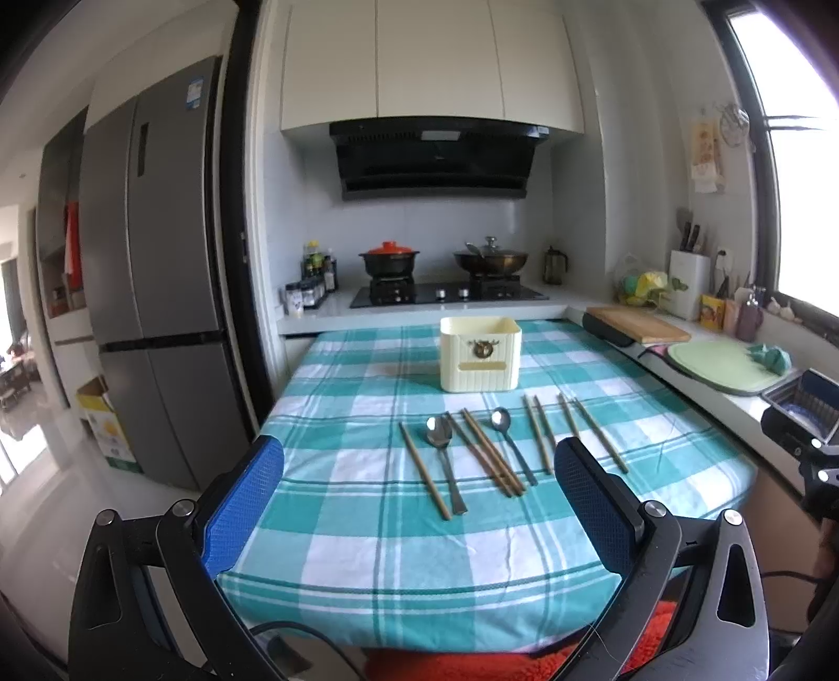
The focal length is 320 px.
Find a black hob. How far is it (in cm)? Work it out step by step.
Position in the image: (383, 292)
Edges: (356, 294), (526, 287)
Apparent span = √((526 − 356)² + (294 − 287)²) = 170 px
Real span ≈ 71.8 cm
Distance = focal length × real span / apparent span = 320 × 71.8 / 170 = 135.2 cm
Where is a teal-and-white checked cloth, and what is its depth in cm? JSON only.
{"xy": [351, 551], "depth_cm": 30.4}
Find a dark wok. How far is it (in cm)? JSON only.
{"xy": [493, 261], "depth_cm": 120.4}
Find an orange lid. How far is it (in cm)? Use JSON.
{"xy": [388, 246], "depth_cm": 127.2}
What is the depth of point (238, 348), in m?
0.990
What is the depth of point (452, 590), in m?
0.255
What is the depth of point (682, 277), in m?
0.877
